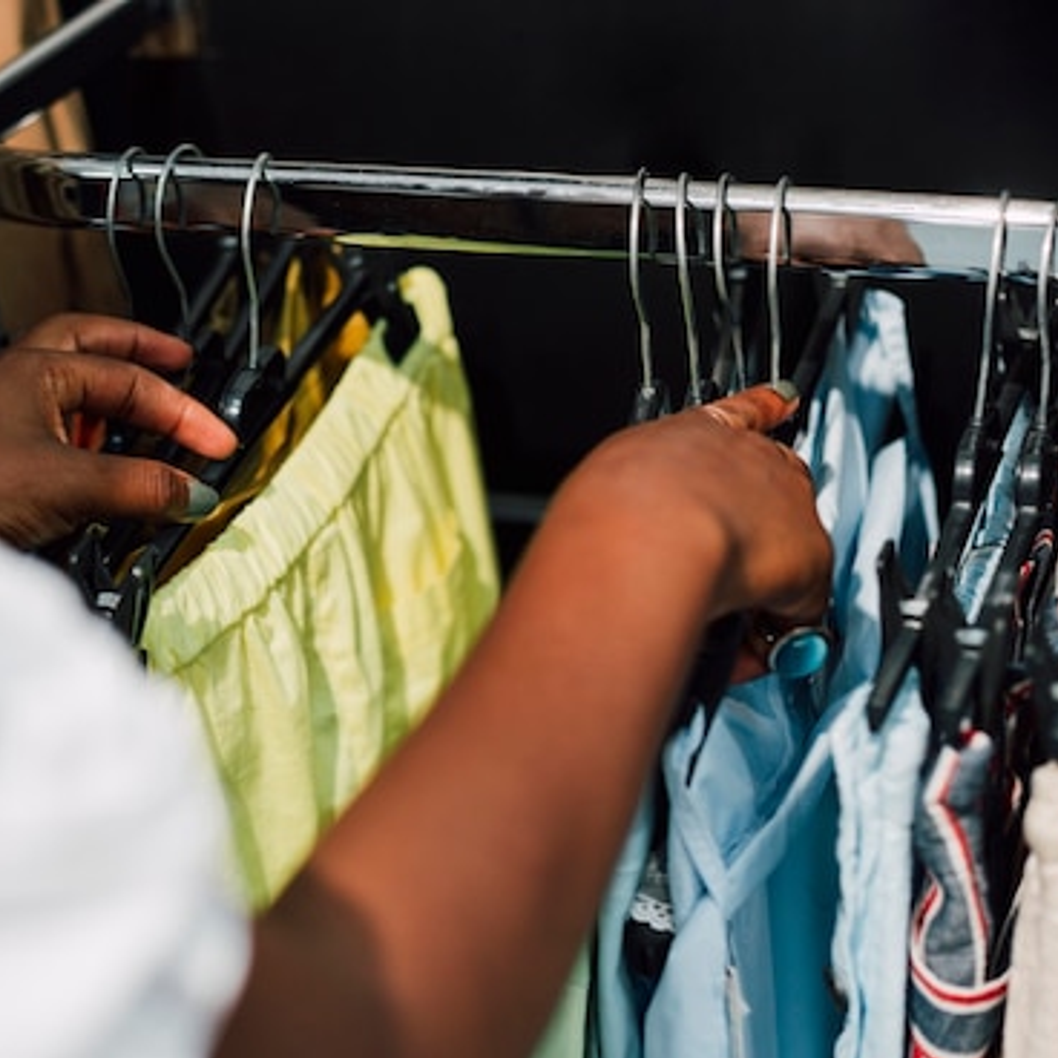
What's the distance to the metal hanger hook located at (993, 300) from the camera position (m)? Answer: 1.39 metres
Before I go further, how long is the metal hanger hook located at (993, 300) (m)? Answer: 0.10 metres
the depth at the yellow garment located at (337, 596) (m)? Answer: 1.59 metres
